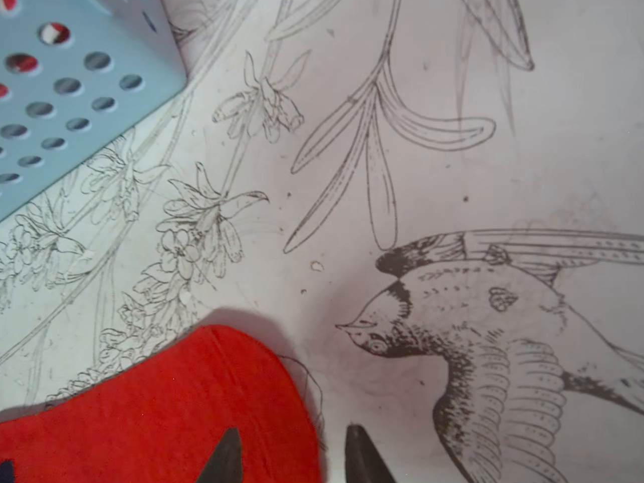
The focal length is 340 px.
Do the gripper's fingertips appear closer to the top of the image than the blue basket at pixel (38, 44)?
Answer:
no
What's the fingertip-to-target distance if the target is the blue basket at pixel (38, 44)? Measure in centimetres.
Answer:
13.5 cm
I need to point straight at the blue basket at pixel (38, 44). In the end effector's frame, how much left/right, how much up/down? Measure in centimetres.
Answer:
left 7.8 cm, then up 9.5 cm
